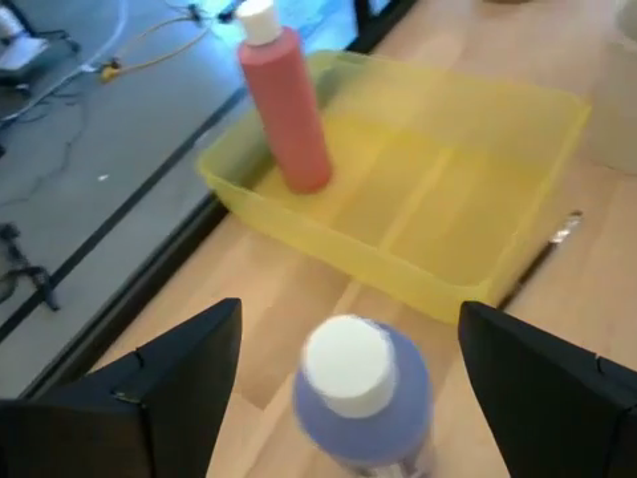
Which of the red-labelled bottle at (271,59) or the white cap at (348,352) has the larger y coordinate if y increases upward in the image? the red-labelled bottle
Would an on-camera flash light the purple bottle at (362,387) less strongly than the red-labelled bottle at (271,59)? no
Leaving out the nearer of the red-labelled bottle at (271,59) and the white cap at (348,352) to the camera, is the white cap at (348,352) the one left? no
